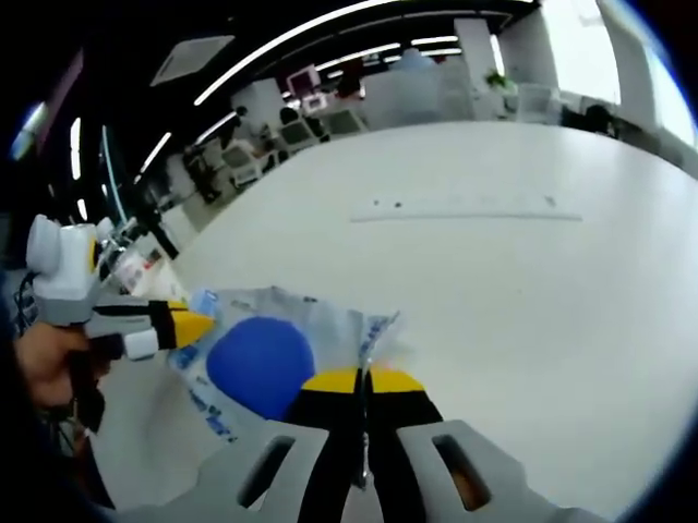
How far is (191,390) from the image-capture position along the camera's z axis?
14.8 cm

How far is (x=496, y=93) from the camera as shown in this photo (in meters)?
1.85

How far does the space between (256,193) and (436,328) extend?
572 millimetres

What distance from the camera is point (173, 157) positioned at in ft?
11.62

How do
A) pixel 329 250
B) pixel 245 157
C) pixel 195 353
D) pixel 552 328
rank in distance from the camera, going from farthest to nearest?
1. pixel 245 157
2. pixel 329 250
3. pixel 195 353
4. pixel 552 328

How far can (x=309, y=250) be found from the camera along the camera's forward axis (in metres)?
0.27

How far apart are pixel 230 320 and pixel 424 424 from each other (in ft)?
0.63

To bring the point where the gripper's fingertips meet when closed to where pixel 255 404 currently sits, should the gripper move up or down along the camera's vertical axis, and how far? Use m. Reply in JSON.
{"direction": "down", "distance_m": 0.032}

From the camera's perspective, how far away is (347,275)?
0.21 m

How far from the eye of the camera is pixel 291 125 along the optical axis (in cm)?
220.1

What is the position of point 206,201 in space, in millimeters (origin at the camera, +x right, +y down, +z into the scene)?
(-3299, -1402, 4079)

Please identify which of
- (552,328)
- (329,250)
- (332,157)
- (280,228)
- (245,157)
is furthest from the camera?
(245,157)

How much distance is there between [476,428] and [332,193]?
372 millimetres

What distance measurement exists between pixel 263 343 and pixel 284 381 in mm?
33

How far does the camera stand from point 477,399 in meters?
0.10

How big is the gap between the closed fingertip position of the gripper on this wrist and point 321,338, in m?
0.04

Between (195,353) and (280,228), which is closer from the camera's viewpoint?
(195,353)

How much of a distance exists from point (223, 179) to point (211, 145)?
3.364 feet

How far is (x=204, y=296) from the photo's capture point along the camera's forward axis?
195 millimetres

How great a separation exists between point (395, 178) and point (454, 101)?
0.65 m

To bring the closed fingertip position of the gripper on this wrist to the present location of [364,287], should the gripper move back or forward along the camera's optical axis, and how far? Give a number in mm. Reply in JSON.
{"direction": "forward", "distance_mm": 69}

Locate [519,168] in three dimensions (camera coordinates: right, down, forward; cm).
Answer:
(25.6, -15.6, 28.1)

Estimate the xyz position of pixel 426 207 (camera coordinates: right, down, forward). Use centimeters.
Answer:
(8.0, -6.9, 26.1)

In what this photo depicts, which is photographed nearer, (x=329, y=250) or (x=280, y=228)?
(x=329, y=250)

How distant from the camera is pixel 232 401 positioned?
0.13 m

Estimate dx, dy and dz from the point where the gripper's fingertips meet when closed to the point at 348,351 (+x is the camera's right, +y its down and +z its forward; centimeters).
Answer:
(-1.8, -0.5, 0.2)

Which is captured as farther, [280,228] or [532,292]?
[280,228]
